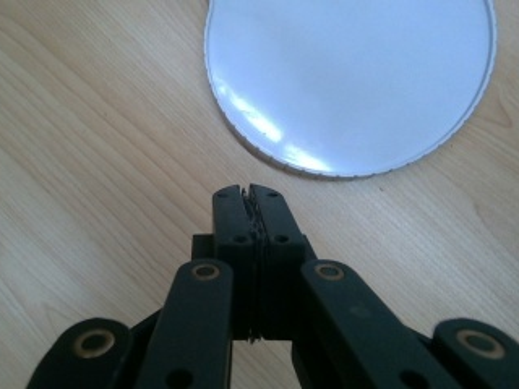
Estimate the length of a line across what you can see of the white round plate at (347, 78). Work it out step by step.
Actual size ≈ 15.6 cm
Opposite edges: (213, 88), (484, 88)
Size in pixels = 484 - 213 = 271 px
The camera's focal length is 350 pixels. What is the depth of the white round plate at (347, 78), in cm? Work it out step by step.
Distance from the camera = focal length · actual size / size in pixels = 350 · 15.6 / 271 = 20.1 cm
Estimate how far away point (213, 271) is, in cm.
7.5
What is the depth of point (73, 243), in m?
0.24
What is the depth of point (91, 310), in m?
0.23
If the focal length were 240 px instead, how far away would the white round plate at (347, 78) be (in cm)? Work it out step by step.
Distance from the camera = focal length · actual size / size in pixels = 240 · 15.6 / 271 = 13.8 cm
